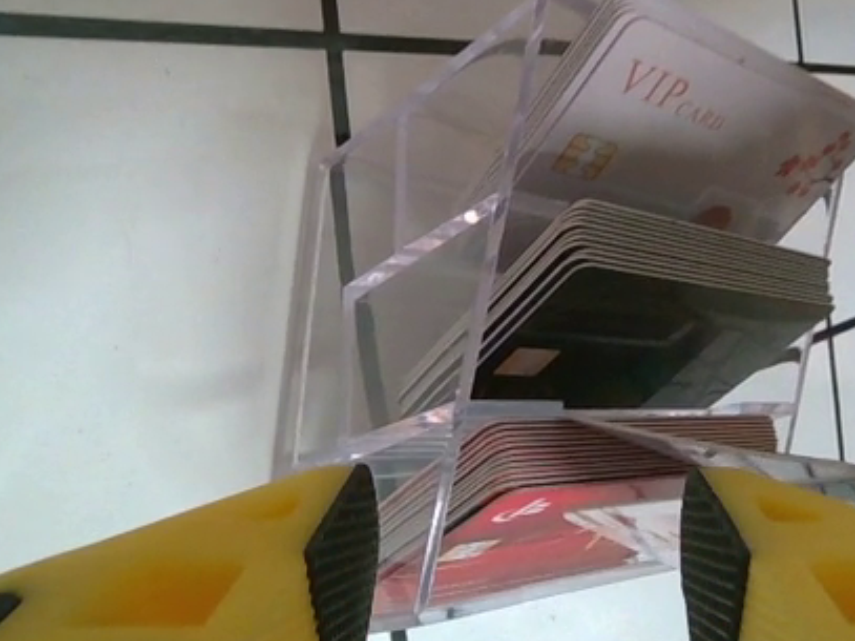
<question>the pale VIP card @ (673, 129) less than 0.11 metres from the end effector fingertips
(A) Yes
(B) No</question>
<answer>(A) Yes</answer>
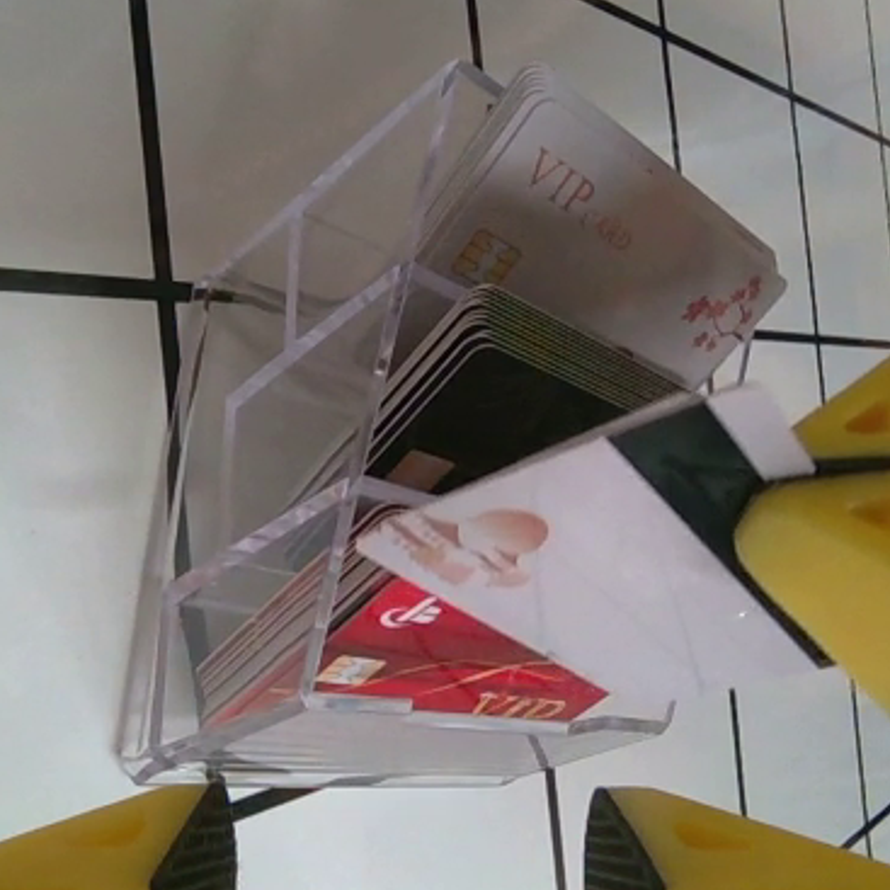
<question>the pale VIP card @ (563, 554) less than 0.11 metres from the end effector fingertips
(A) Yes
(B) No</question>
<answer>(A) Yes</answer>
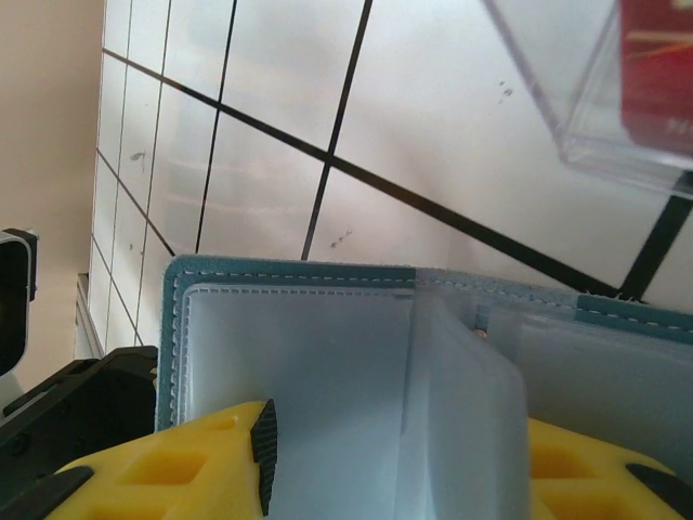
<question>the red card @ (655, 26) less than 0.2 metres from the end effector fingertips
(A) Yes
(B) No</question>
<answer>(A) Yes</answer>
